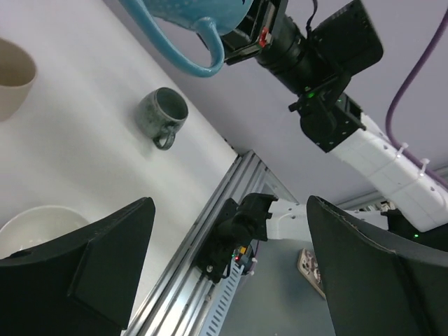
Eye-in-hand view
The breadth of the grey-blue mug at (x=162, y=111) is about 11.1cm.
A string stretched from the cream-beige mug at (x=17, y=66) to the blue mug at (x=211, y=17) would measure 33.4cm.
